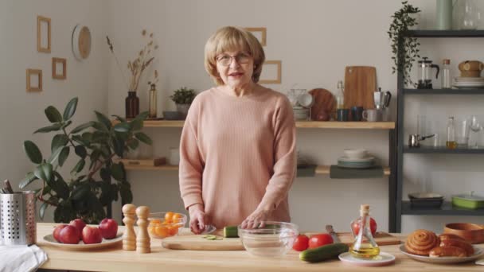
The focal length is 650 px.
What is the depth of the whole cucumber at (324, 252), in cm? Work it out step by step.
Edges: (299, 258), (349, 247)
True span ≈ 15.2 cm
Span in pixels = √((349 − 299)² + (258 − 247)²) = 51 px
Depth = focal length × true span / span in pixels = 650 × 15.2 / 51 = 193.7 cm
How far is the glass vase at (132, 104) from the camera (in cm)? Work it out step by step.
Edges: (132, 91), (132, 118)
True span ≈ 20.2 cm
Span in pixels = 118 − 91 = 27 px
Depth = focal length × true span / span in pixels = 650 × 20.2 / 27 = 486.3 cm
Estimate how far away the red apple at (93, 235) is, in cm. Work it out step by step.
Edges: (81, 235), (101, 235)
True span ≈ 6.4 cm
Span in pixels = 101 − 81 = 20 px
Depth = focal length × true span / span in pixels = 650 × 6.4 / 20 = 208.0 cm
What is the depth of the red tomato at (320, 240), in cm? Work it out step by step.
Edges: (308, 244), (332, 238)
True span ≈ 7.8 cm
Span in pixels = √((332 − 308)² + (244 − 238)²) = 25 px
Depth = focal length × true span / span in pixels = 650 × 7.8 / 25 = 202.8 cm
